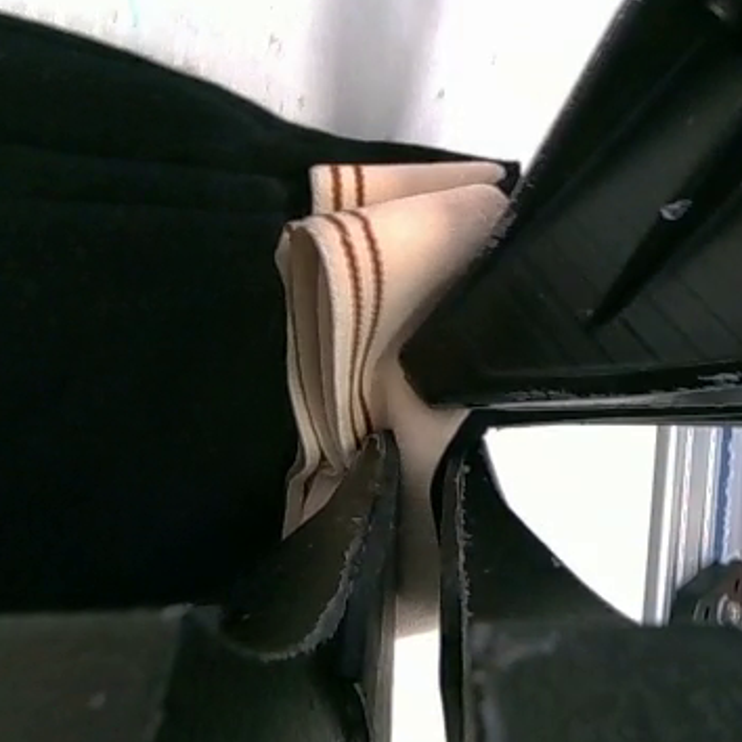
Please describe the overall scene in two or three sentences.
Dark, worn gripper parts are seen close up beside a folded piece of pale beige fabric with brown stitched lines. A large black area that looks like cloth fills the left side. The background is mostly bright white, with some striped detail at the right edge.
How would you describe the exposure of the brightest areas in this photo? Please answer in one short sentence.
The brightest areas are overexposed and appear almost pure white.
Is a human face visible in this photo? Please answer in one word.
No
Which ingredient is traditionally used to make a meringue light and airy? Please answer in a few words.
Whisked egg whites
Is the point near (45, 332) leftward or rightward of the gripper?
Left
